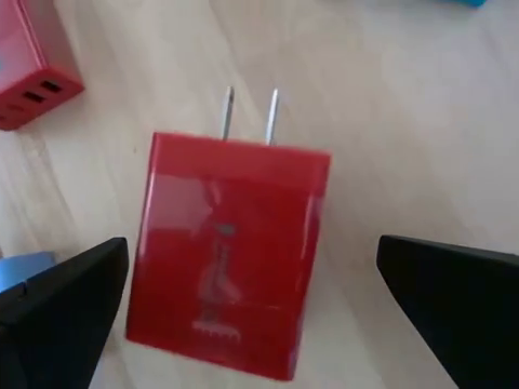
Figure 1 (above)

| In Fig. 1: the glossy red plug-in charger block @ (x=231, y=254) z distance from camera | 8.6 centimeters |
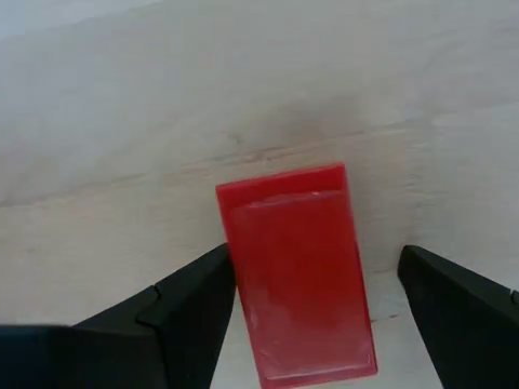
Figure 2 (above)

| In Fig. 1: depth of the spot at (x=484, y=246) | 13.0 centimeters |
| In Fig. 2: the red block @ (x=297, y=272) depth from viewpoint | 8.3 centimeters |
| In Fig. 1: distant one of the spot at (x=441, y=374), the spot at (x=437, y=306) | the spot at (x=441, y=374) |
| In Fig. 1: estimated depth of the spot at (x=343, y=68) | 13.8 centimeters |
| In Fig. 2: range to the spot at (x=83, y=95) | 9.9 centimeters |
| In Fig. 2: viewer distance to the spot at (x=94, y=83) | 9.8 centimeters |
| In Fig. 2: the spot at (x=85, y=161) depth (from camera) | 10.3 centimeters |
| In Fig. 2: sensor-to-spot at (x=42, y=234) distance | 10.8 centimeters |
